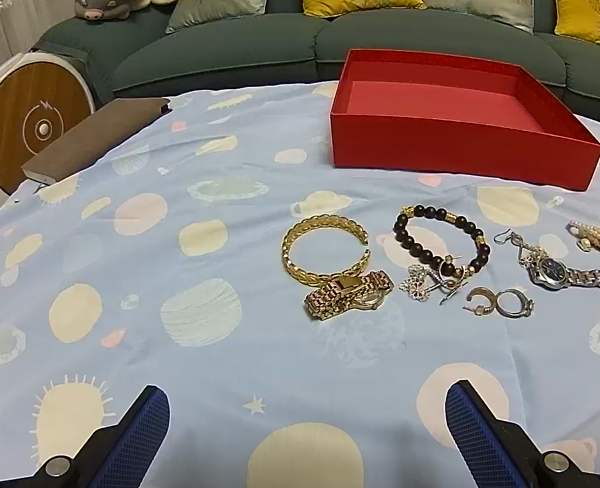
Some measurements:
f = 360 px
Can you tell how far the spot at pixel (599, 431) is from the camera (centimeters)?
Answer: 11.8 cm.
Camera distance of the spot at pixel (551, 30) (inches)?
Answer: Estimated at 37.7 in.
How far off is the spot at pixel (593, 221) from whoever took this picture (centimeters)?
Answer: Roughly 22.6 cm from the viewpoint.
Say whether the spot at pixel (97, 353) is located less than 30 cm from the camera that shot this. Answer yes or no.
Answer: yes
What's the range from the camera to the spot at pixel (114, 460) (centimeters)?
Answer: I'd say 7.0 cm.
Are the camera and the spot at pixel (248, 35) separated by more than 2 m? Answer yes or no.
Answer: no
